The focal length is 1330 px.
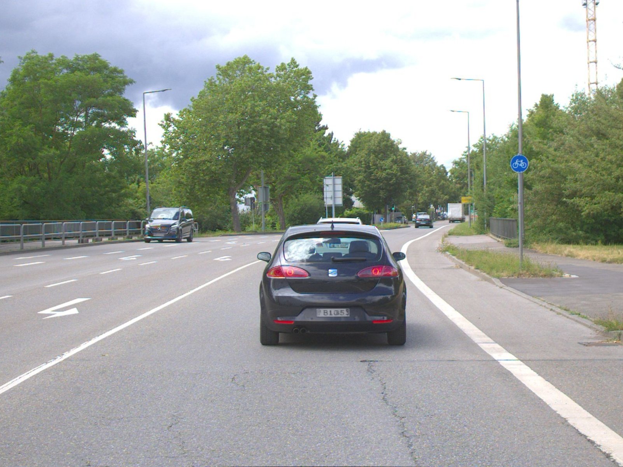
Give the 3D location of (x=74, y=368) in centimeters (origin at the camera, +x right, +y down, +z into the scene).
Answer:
(-239, 136, 1347)

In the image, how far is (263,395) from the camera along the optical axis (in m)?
11.5

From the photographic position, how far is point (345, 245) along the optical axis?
17.2 metres

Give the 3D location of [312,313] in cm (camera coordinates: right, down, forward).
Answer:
(1, 88, 1465)

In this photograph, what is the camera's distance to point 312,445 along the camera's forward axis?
359 inches

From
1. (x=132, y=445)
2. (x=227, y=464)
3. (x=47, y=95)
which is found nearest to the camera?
(x=227, y=464)

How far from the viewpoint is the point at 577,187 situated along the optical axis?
1817 inches

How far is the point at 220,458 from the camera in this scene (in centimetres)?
855

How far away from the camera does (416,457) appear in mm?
8643

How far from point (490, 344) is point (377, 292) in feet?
7.73

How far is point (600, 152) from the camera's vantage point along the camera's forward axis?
1765 inches

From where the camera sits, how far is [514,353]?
601 inches

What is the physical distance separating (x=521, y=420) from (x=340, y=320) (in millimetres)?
4645

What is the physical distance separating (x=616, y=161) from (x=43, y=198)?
40960 millimetres

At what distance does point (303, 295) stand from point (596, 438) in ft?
19.6

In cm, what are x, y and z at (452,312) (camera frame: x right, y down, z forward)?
(227, 127, 2147)

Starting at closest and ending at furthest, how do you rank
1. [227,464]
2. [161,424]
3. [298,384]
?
1. [227,464]
2. [161,424]
3. [298,384]

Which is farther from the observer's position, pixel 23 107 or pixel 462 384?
pixel 23 107

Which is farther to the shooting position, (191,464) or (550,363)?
(550,363)

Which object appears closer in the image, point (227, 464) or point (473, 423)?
point (227, 464)

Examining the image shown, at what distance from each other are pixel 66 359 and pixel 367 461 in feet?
21.7

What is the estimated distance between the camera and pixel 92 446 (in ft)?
29.2

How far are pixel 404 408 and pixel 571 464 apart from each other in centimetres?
259
